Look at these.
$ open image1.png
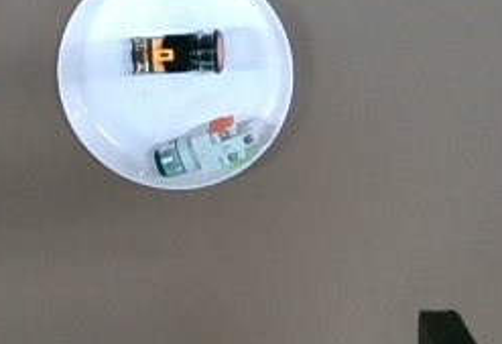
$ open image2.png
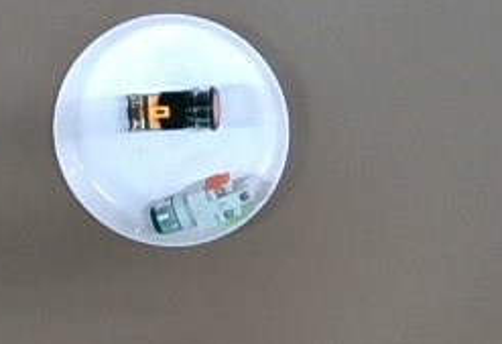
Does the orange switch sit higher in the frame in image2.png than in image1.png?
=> no
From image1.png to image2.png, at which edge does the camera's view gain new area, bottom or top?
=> top
